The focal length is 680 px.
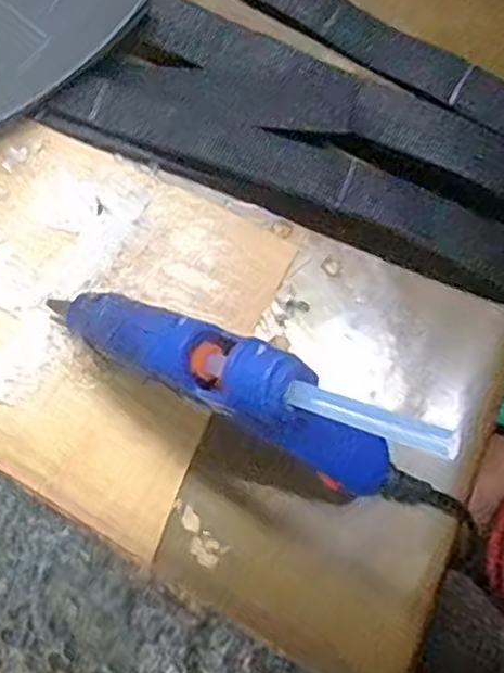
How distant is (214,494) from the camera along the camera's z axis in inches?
11.59

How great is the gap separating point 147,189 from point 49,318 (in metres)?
0.07

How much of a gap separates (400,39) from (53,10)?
177mm

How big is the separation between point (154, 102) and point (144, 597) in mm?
208

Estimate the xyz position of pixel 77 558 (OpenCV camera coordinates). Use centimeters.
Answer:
(-6.9, 8.2, 27.3)

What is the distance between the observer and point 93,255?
0.977 feet

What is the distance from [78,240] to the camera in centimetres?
29.9

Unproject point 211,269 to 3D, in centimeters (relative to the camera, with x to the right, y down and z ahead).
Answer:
(-1.9, -3.2, 31.2)

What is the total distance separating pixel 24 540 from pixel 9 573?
0.041 feet

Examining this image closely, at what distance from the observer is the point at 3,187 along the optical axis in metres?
0.30

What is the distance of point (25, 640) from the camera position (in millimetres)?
264

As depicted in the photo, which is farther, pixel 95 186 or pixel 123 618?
pixel 95 186

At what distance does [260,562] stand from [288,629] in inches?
0.93

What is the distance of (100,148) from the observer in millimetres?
311

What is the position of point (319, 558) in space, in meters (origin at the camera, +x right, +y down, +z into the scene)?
(0.023, 0.082, 0.298)

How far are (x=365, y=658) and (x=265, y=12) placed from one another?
0.949ft

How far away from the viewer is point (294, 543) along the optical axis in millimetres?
298

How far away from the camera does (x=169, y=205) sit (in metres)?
0.31

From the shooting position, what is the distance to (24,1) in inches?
11.83
